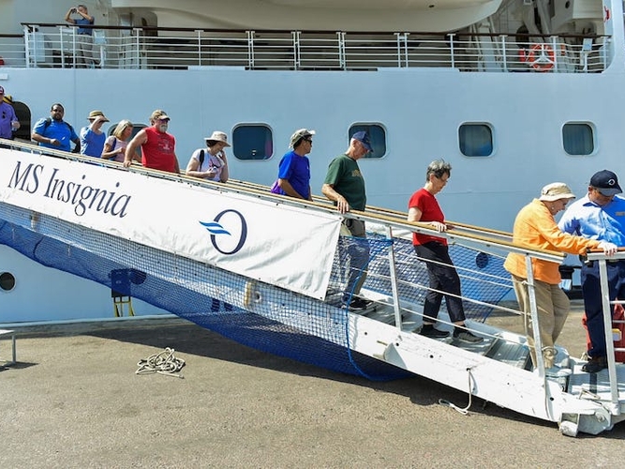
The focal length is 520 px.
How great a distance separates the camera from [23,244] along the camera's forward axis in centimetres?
662

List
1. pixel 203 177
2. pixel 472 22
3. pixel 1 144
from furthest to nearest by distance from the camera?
pixel 472 22, pixel 1 144, pixel 203 177

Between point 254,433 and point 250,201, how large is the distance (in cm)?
202

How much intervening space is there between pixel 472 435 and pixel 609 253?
5.01 ft

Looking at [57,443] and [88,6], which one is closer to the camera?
[57,443]

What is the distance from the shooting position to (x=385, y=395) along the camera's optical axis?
4.37m

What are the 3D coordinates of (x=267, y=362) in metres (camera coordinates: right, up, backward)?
(-0.46, -1.30, -5.29)

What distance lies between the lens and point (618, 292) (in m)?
3.99

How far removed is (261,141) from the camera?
26.1 feet

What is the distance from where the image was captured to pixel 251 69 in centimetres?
809

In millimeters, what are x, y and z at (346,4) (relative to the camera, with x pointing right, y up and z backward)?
(602, 4123, -9372)

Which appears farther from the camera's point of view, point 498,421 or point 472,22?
point 472,22

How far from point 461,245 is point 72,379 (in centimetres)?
372

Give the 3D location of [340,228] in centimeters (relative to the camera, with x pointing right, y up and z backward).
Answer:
(24, 5, -445)

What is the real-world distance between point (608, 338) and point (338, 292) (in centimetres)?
204

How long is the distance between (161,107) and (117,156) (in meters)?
1.57

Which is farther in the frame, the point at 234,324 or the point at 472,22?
the point at 472,22

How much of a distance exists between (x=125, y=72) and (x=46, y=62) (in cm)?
198

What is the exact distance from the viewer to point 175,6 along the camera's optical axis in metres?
9.12

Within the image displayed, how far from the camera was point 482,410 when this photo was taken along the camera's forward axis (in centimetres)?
402

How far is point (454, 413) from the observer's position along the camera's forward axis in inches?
157

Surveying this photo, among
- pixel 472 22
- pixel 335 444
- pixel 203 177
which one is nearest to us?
pixel 335 444

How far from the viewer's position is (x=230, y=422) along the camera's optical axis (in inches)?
150
